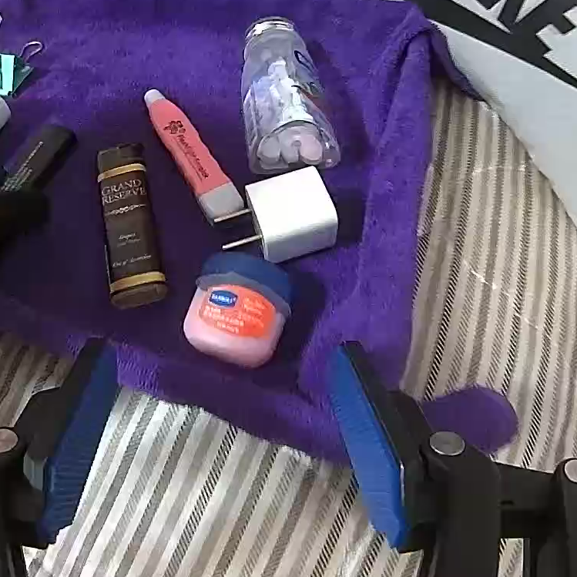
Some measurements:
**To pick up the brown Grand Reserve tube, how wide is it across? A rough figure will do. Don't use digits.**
Two centimetres

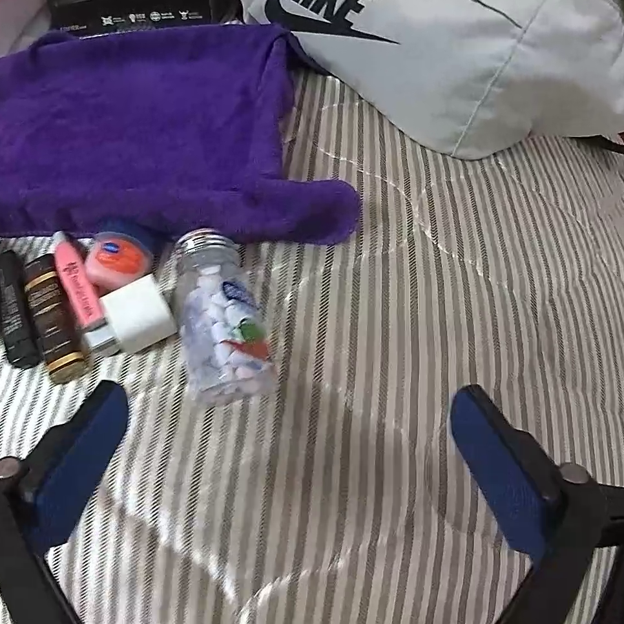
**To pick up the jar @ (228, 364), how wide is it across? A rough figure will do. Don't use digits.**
Four centimetres

